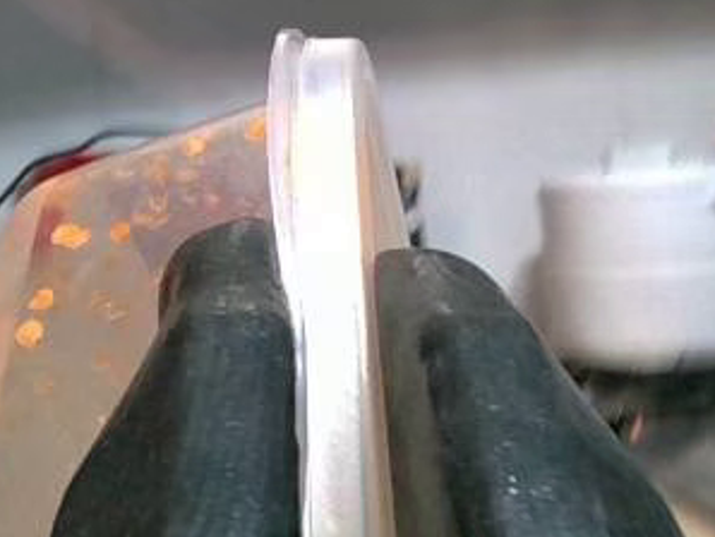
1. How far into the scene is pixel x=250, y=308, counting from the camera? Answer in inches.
around 3.2 inches
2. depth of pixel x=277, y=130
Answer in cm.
around 10.8 centimetres
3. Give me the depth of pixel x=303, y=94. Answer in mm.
around 112 millimetres
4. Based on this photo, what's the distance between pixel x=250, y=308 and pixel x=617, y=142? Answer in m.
around 1.053 metres
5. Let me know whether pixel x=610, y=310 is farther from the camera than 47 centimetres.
yes
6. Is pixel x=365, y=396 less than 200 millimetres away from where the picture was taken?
yes
